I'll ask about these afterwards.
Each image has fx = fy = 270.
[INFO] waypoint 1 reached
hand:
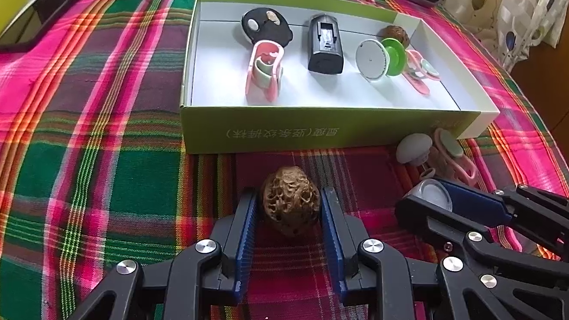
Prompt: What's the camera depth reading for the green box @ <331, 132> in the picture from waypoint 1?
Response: Roughly 142 mm from the viewpoint.

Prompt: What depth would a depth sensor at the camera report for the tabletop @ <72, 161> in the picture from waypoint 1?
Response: Maybe 115 mm.

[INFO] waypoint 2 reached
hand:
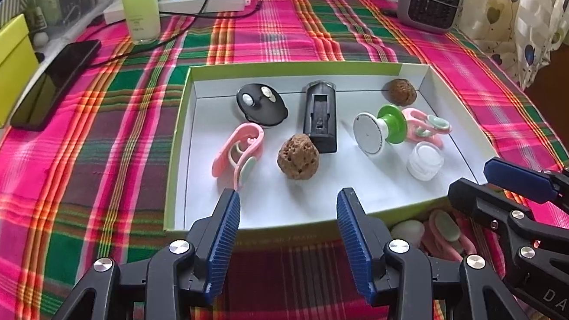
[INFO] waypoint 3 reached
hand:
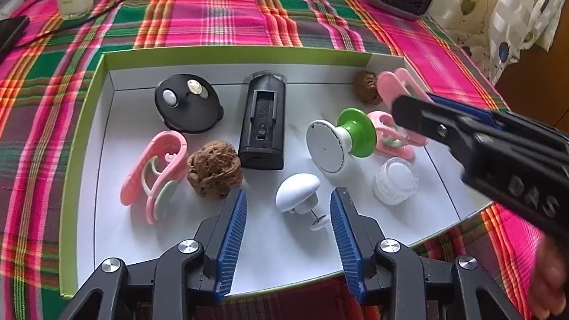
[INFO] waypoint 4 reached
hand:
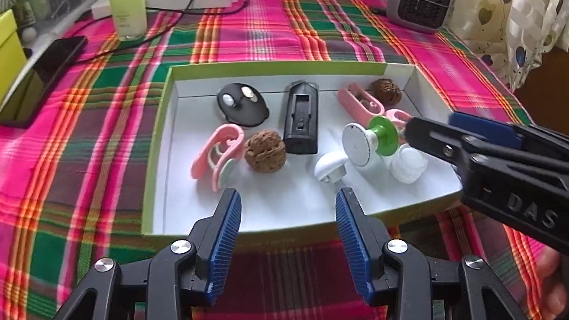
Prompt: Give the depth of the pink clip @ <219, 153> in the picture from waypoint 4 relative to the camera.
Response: I'd say 177 mm.

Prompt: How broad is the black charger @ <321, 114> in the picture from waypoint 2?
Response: Somewhere near 25 mm.

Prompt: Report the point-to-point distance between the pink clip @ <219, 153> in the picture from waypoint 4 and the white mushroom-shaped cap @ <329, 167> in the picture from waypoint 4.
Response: It comes to 75 mm.

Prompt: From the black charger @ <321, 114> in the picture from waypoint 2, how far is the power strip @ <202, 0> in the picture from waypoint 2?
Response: 296 mm or so.

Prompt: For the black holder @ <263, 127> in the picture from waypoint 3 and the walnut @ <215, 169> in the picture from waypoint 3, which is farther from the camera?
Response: That would be the black holder.

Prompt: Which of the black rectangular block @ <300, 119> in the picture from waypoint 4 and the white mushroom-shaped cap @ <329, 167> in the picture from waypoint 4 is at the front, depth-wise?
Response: The white mushroom-shaped cap is the nearer one.

